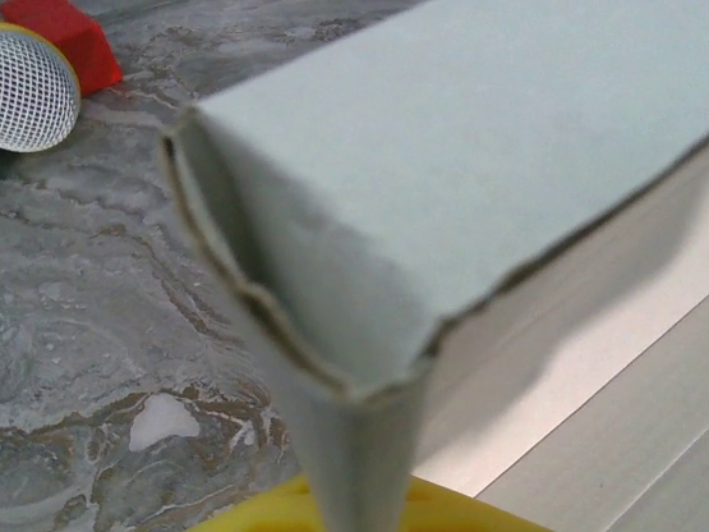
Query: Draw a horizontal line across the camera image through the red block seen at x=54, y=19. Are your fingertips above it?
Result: No.
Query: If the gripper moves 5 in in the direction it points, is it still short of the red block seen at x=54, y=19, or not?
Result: Yes.
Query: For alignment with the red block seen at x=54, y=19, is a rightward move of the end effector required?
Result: No.
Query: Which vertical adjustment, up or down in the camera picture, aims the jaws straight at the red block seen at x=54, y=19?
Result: up
